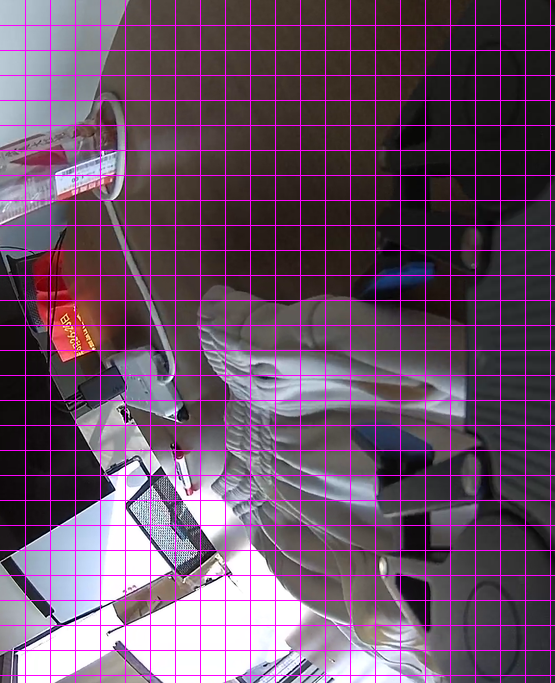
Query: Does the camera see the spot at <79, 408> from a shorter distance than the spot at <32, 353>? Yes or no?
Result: No
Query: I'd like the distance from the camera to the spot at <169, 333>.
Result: Approximately 0.35 m.
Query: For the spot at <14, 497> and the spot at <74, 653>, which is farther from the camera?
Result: The spot at <74, 653> is more distant.
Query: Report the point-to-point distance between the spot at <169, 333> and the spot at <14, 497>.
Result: Best guess: 1.38 m.
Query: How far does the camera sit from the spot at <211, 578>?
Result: About 1.59 m.
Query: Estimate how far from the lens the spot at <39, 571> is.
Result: It's about 1.25 m away.
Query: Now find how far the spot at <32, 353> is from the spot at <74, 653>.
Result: Approximately 2.95 m.
